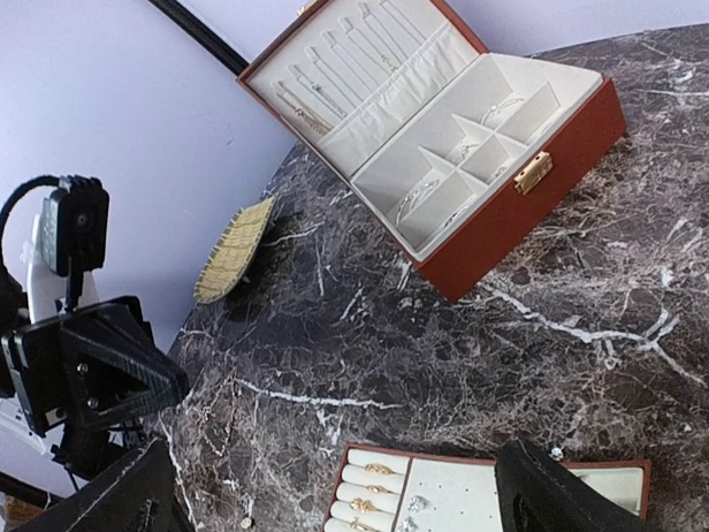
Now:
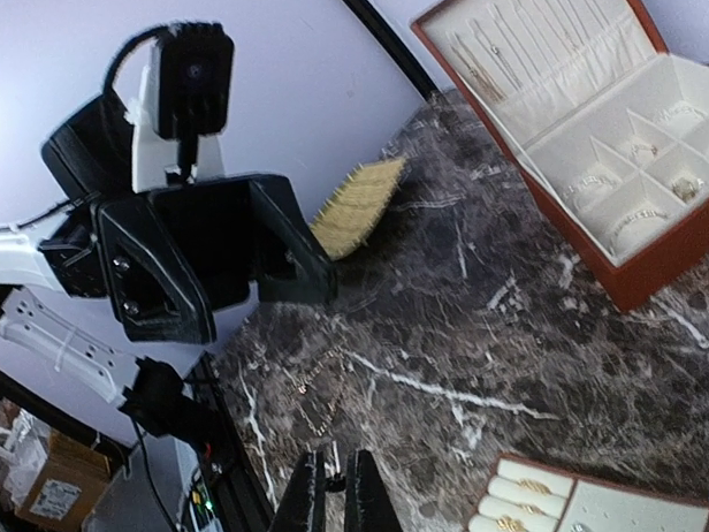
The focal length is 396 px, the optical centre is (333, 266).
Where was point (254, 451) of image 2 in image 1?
[176, 482]
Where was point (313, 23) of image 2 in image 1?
[187, 81]
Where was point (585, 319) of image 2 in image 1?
[419, 314]
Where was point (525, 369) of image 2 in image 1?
[371, 367]
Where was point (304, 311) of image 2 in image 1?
[203, 350]
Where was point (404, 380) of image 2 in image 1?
[279, 395]
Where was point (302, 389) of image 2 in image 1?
[204, 419]
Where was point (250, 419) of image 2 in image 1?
[169, 454]
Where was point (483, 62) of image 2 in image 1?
[307, 101]
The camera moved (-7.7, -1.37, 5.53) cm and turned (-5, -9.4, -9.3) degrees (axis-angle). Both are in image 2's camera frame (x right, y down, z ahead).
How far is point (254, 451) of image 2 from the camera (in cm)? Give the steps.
Same point in image 1: (176, 482)
Lens distortion: too large to triangulate
Estimated depth ≈ 44.2 cm
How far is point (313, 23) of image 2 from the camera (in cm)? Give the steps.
Same point in image 1: (187, 81)
Lens distortion: too large to triangulate
Estimated depth ≈ 67.4 cm
